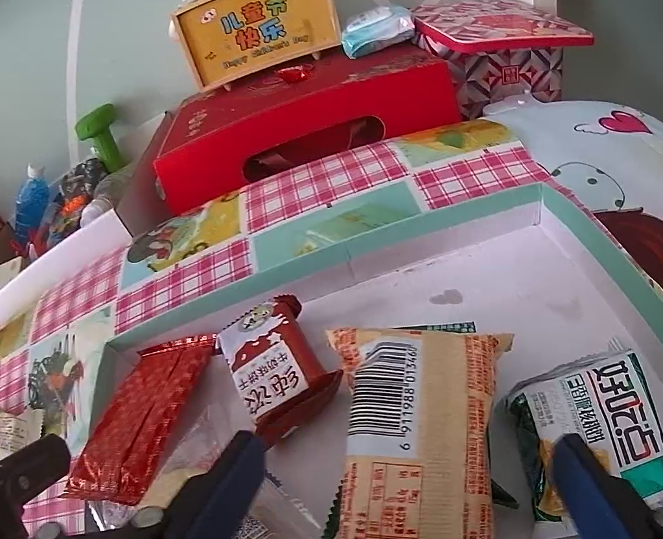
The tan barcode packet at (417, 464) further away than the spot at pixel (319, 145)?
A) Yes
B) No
B)

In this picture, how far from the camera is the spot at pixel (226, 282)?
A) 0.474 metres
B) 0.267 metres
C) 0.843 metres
B)

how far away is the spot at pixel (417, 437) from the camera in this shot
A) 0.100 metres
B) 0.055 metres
A)

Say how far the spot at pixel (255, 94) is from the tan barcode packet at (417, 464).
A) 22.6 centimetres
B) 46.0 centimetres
B)

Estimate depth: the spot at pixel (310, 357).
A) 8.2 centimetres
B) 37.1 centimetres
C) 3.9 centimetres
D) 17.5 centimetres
D)

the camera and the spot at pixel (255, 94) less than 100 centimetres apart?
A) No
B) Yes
B)

